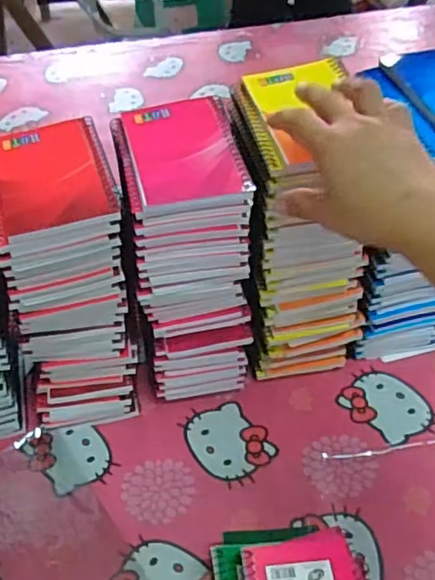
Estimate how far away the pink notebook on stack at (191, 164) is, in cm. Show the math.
Edges: (130, 205), (250, 178)
Actual size ≈ 9.8 cm
Size in the image = √((250 − 130)² + (205 − 178)²) = 123 px
Focal length ≈ 580 px
Distance from the camera = focal length × actual size ÷ size in the image = 580 × 9.8 ÷ 123 = 46.2 cm
